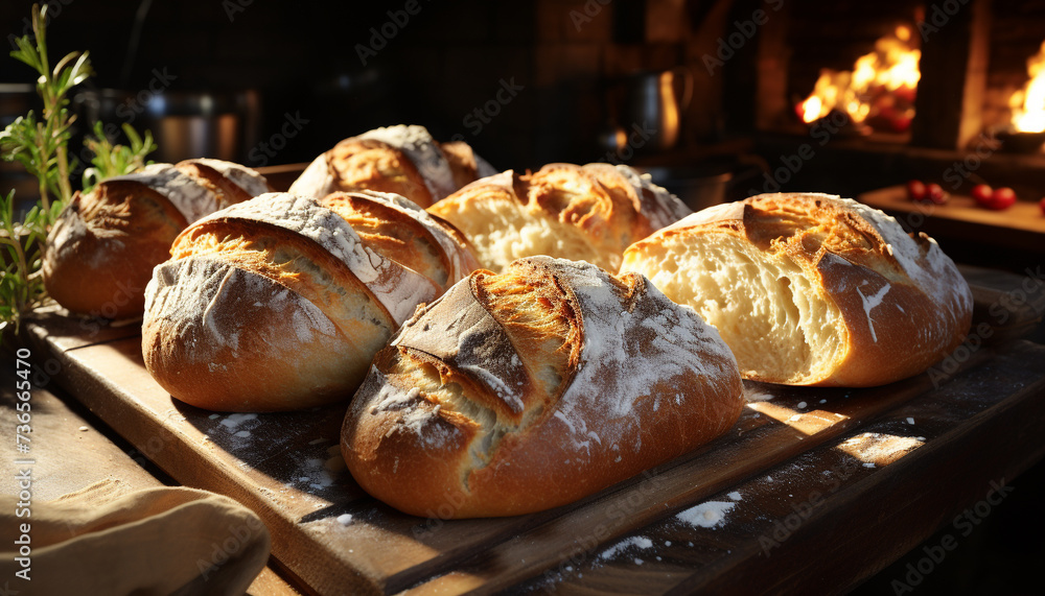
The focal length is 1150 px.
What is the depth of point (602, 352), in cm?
56.0
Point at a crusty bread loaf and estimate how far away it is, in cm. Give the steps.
Position in the image: (536, 391)
Edge pixels: (342, 438), (724, 348)
Span in pixels = sqrt((724 - 342)**2 + (438 - 348)**2) = 392 px
Physical span ~ 19.0 cm
Distance = focal length * physical span / span in pixels = 1150 * 19.0 / 392 = 55.7 cm
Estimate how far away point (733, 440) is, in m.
0.597
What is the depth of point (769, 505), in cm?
55.2
